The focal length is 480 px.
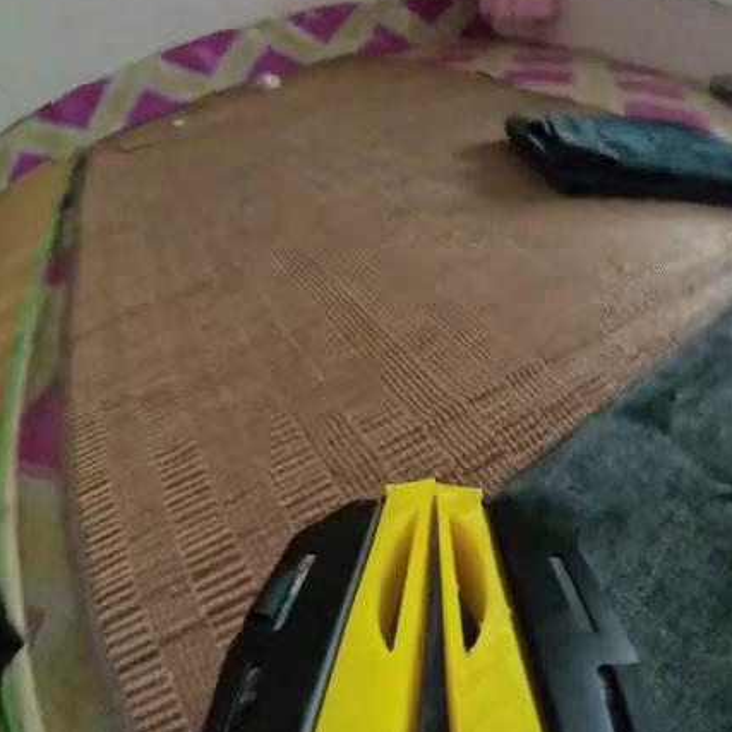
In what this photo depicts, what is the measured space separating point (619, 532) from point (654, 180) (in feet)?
1.571

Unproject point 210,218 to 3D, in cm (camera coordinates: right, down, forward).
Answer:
(-21.3, -20.5, 64.8)

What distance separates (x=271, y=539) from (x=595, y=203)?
0.508 meters

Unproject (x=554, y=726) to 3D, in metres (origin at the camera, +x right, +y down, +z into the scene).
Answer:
(0.026, 0.051, 0.053)

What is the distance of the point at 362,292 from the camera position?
44.6 cm

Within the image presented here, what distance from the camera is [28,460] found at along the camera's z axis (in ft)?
1.236

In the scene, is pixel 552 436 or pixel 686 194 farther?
pixel 686 194

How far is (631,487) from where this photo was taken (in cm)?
25.1

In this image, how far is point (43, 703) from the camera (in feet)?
0.726

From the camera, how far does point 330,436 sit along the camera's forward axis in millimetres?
326

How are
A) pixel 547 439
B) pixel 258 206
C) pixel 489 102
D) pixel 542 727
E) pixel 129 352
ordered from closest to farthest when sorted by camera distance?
pixel 542 727
pixel 547 439
pixel 129 352
pixel 258 206
pixel 489 102

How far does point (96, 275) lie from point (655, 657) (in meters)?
0.704

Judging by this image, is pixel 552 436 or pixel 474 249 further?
pixel 474 249

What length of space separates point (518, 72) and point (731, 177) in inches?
34.29

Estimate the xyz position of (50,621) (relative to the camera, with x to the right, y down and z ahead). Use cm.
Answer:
(-22.2, 15.4, 26.2)

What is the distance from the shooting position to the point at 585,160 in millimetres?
540

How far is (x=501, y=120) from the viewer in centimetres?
80.8

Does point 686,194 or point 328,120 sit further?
point 328,120

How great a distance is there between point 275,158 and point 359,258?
0.415m

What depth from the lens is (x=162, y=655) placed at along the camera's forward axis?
0.228m

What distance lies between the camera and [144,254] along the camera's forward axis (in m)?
0.608

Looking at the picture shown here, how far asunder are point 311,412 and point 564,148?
465mm

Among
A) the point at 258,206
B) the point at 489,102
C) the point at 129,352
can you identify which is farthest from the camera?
the point at 489,102
